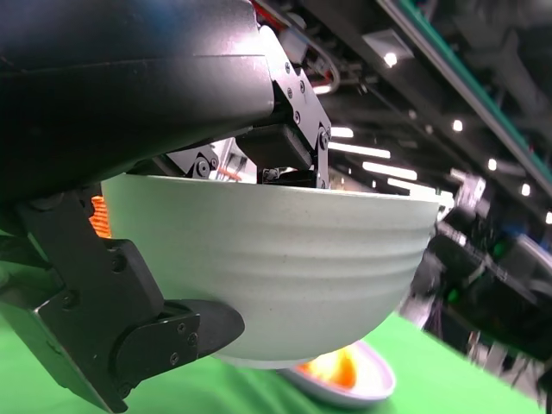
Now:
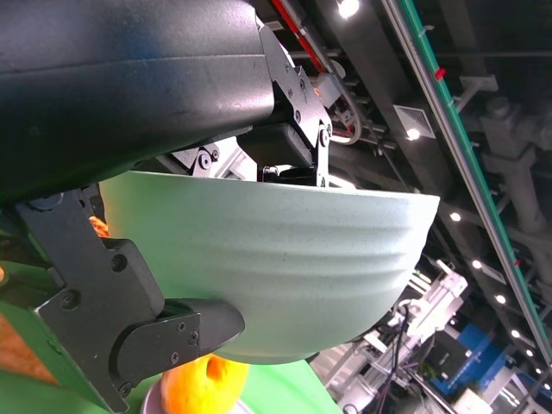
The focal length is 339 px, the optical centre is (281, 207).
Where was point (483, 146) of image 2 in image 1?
[463, 46]
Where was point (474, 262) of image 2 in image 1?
[489, 164]
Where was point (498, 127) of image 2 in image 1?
[472, 21]
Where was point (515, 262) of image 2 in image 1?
[529, 149]
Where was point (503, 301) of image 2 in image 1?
[528, 192]
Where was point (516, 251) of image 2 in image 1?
[527, 138]
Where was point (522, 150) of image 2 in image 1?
[503, 36]
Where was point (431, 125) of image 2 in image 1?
[405, 43]
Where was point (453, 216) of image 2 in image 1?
[455, 124]
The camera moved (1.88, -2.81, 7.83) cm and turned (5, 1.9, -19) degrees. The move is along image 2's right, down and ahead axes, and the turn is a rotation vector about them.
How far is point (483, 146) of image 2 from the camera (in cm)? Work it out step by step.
Same point in image 1: (463, 46)
Lens distortion: small
With the camera's turn undone = (463, 46) rotated by (-5, -1.9, 19) degrees = (480, 145)
Parallax in x = 480 - 483 = -3 px, too small to triangulate
Depth by eye ≈ 370.7 cm
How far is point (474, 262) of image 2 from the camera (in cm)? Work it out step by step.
Same point in image 1: (489, 164)
Lens distortion: small
With the camera's turn undone = (489, 164) rotated by (-5, -1.9, 19) degrees = (472, 261)
Parallax in x = 472 - 474 = -2 px, too small to triangulate
Depth by eye ≈ 521.1 cm
